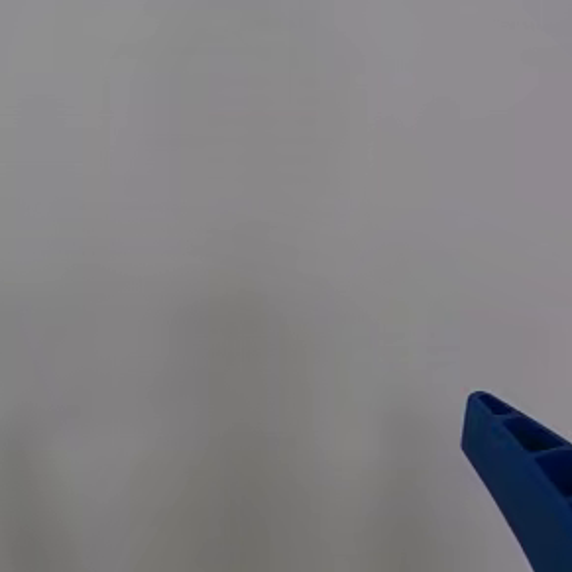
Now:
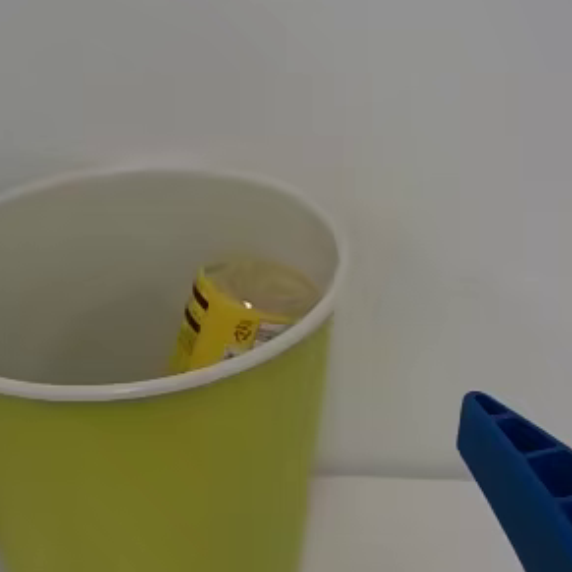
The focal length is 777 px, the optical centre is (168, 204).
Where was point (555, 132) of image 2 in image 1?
out of view
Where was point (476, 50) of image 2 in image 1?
out of view
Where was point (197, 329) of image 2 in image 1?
out of view
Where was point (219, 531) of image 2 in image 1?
out of view
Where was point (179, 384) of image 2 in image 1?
out of view
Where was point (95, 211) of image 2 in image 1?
out of view
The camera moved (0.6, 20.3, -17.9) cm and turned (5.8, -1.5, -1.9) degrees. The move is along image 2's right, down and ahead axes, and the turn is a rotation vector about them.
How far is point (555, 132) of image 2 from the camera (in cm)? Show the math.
Match in image 1: out of view, so can't triangulate
Estimated depth ≈ 41.1 cm
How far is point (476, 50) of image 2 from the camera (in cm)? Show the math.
Match in image 1: out of view, so can't triangulate
Estimated depth ≈ 40.0 cm
